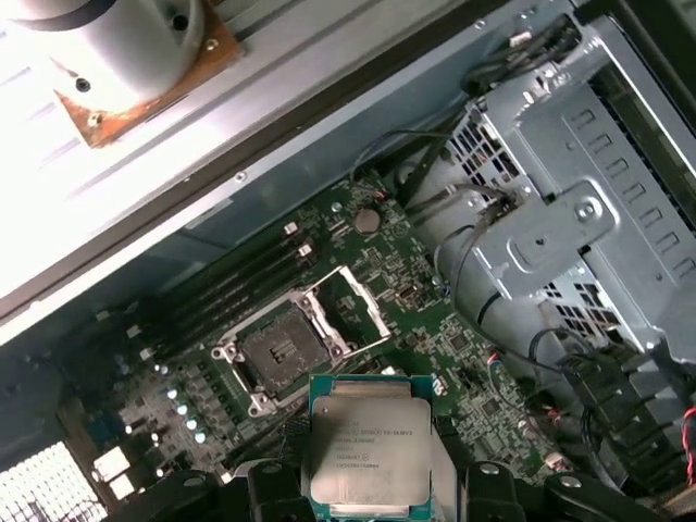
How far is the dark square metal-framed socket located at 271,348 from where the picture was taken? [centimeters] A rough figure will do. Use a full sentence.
The dark square metal-framed socket located at 271,348 sits 35 cm from the camera.
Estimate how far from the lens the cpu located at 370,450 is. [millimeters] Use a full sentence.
From where the picture was taken, the cpu located at 370,450 is about 151 mm away.
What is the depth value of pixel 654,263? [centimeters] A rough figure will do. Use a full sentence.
Relative to the camera, pixel 654,263 sits at a depth of 27 cm.
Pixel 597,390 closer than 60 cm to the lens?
Yep
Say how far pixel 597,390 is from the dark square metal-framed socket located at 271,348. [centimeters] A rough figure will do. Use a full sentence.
Taking depth into account, pixel 597,390 and the dark square metal-framed socket located at 271,348 are 23 cm apart.
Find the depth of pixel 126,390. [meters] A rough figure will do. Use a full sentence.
From the viewpoint of this photo, pixel 126,390 is 0.35 m away.
